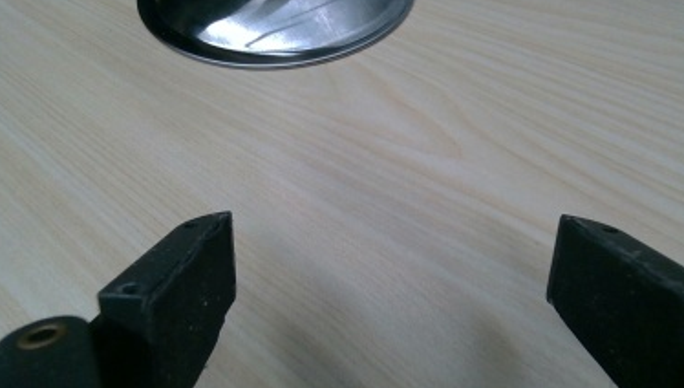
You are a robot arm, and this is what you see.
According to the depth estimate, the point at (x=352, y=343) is 11 cm from the camera.
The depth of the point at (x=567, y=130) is 16 cm.
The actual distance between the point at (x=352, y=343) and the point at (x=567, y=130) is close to 12 cm.
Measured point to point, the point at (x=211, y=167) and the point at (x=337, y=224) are 5 cm apart.
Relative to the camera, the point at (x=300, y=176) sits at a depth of 15 cm.
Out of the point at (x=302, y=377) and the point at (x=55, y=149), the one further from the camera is the point at (x=55, y=149).
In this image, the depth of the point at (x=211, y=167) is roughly 15 cm.
